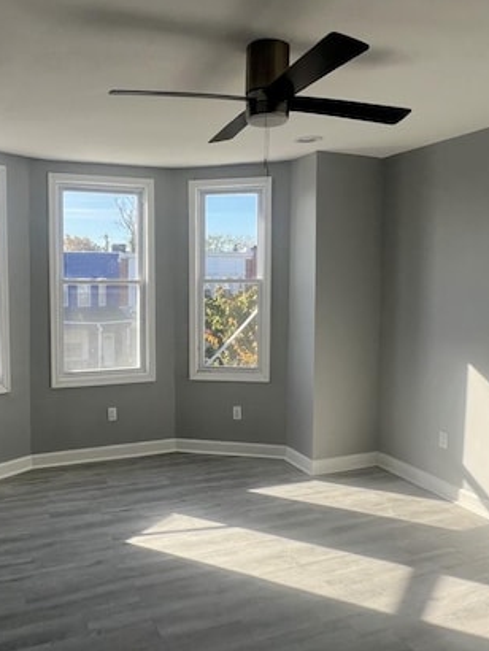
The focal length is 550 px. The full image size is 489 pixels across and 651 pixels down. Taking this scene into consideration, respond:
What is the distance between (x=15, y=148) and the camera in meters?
4.09

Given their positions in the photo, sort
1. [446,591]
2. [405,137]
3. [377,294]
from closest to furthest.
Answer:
[446,591], [405,137], [377,294]

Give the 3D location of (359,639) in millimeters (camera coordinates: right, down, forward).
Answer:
(498, 1414, 2611)

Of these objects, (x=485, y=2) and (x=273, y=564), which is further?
(x=273, y=564)

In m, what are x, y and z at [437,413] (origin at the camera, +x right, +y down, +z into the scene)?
(1.44, 0.67, 4.48)

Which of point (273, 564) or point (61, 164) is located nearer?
point (273, 564)

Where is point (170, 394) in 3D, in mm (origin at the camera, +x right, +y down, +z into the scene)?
(-735, 652, 5245)

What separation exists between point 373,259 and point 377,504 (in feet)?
6.58

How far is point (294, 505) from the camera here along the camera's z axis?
4.11 metres

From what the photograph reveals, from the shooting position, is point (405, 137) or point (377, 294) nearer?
point (405, 137)

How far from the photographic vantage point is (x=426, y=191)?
4.46 meters

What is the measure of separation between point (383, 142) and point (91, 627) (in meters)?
3.69

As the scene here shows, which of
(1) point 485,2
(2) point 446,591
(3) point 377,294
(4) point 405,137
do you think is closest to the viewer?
(1) point 485,2

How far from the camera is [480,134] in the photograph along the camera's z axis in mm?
4008

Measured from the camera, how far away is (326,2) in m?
2.03

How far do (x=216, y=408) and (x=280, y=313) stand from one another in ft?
3.53

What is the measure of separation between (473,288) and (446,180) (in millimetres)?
832

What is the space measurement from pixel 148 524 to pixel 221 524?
0.49m

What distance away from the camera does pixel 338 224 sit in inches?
186

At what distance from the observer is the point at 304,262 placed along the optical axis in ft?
15.8

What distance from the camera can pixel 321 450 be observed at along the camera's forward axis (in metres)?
4.82

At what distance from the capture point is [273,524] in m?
3.76

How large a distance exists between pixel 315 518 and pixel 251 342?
1802mm
